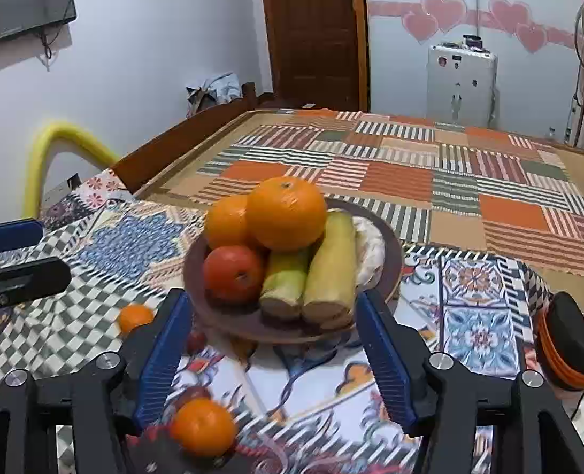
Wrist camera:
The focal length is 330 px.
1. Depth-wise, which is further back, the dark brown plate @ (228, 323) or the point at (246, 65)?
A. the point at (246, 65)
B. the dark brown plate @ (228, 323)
A
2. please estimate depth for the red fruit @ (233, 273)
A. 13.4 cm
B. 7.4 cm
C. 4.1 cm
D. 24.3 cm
D
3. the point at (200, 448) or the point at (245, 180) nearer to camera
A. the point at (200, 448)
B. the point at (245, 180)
A
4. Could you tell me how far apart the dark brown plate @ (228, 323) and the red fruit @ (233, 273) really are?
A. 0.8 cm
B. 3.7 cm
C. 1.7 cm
B
